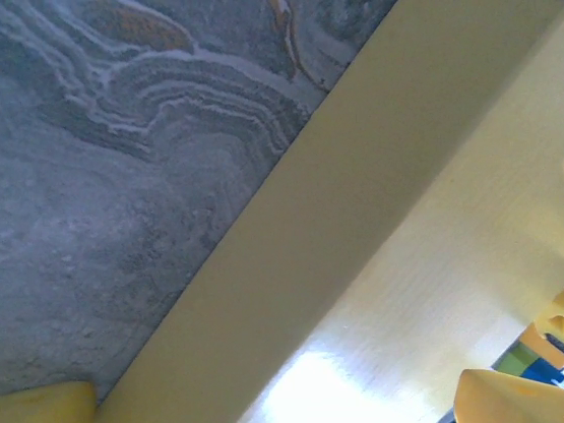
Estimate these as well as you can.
How far off is the paper box @ (360, 305) from whoever took this picture? Roughly is fine. Around 3in.
Is the gripper more to the left than the paper box @ (360, 305) is? Yes.
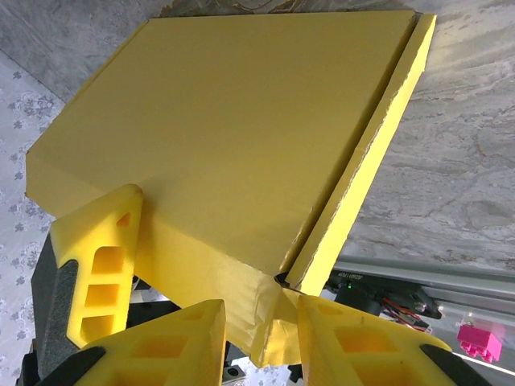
How far off is the box @ (233, 121) from whoever took this picture? Roughly is fine. Around 5in.
Is the gripper more to the left than the box @ (233, 121) is? No.
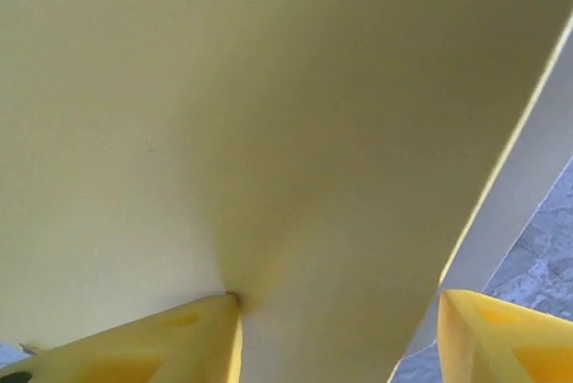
How far off is the paper box @ (236, 55) from whoever took this picture? Roughly is fine. Around 3in.
Is the gripper more to the left than the paper box @ (236, 55) is? No.
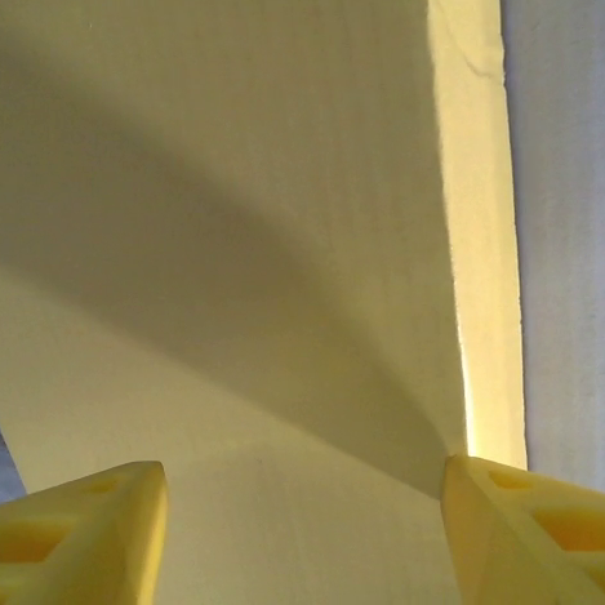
How far off is the paper box @ (238, 244) from whoever took this picture? Roughly is fine. Around 4in.
Is the gripper more to the left than the paper box @ (238, 244) is? No.
